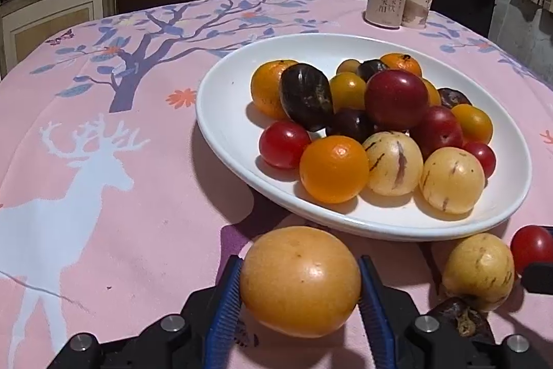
Suppose a pointer is wrongly resting on the yellow-orange round fruit at (301, 281) instead of the paper cup. To fix it, should it slide right or left in the picture?
[A] left
[B] right
B
Drawing a vertical line through the paper cup, how many of the yellow-orange round fruit at (301, 281) and the paper cup lie strictly to its left in the picture: one or none?
[A] none
[B] one
B
Suppose a sound pulse were emitted from the camera. Which would it hit later, the yellow-orange round fruit at (301, 281) or the paper cup?
[A] the paper cup
[B] the yellow-orange round fruit
A
